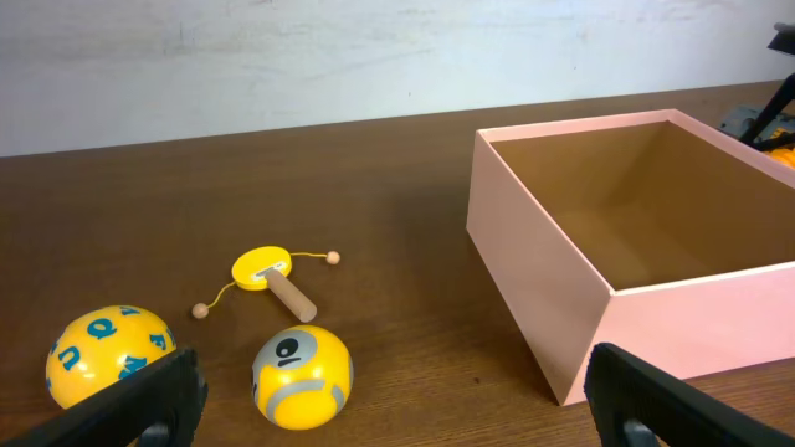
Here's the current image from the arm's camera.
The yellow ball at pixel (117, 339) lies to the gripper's left.
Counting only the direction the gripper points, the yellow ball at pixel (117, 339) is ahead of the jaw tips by 10 cm.
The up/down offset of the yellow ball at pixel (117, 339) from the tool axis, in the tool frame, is 8 cm down.
